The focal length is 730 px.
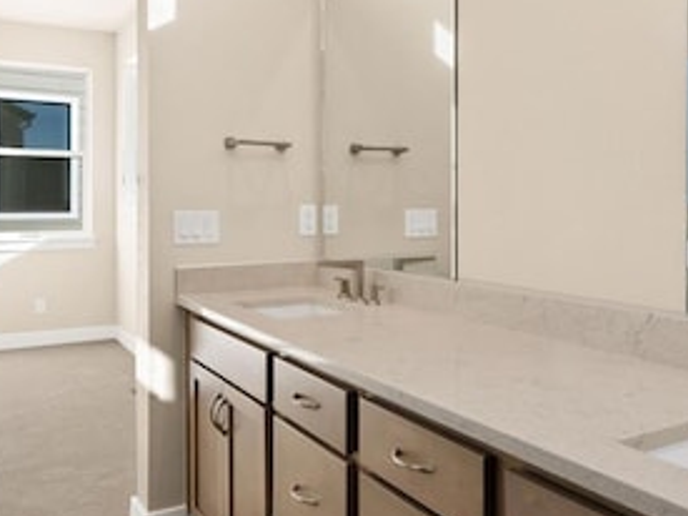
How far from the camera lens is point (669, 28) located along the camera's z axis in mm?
1483

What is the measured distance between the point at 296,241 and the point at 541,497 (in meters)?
1.95

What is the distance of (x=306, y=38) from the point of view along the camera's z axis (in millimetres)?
2851

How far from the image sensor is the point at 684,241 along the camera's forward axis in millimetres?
1482

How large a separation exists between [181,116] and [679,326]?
183 cm

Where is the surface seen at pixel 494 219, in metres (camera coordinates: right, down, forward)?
(0.43, -0.11, 2.06)

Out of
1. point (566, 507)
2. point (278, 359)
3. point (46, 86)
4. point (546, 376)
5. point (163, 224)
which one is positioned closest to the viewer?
point (566, 507)

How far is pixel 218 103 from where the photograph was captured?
269 cm

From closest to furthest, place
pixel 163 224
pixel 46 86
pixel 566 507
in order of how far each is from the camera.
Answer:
pixel 566 507, pixel 163 224, pixel 46 86

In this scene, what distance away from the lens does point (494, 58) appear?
201 centimetres

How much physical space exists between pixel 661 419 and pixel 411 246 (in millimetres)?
1330

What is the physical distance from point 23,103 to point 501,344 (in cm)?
543

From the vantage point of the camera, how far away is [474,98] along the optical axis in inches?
82.8

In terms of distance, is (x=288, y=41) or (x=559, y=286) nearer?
(x=559, y=286)

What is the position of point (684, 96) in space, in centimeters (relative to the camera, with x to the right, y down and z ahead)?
(72, -34, 146)

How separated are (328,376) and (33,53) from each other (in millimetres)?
5374

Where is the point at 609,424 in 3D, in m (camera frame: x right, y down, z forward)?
(0.40, 0.25, 1.10)

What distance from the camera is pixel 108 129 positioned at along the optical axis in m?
6.22

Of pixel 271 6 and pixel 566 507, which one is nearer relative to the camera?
pixel 566 507

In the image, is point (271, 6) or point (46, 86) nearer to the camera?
point (271, 6)

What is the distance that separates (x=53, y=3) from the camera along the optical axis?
5353 mm

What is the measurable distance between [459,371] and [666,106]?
2.37 feet

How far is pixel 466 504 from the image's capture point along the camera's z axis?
1.17m
